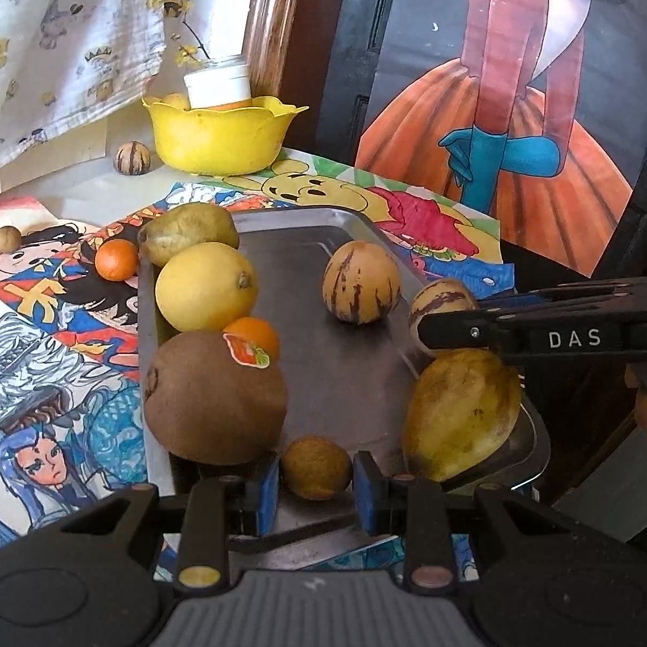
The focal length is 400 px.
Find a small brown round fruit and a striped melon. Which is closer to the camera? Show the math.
Small brown round fruit: pixel (316, 468), depth ~ 14.8 cm
Striped melon: pixel (361, 281), depth ~ 23.2 cm
Depths: 14.8 < 23.2
Closer to the camera: small brown round fruit
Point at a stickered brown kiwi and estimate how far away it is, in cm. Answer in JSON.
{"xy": [214, 398], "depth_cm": 14.1}
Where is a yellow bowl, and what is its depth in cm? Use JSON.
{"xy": [219, 131], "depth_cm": 39.1}
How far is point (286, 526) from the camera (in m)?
0.152
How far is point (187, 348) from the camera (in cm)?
14.6
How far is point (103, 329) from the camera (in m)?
0.220
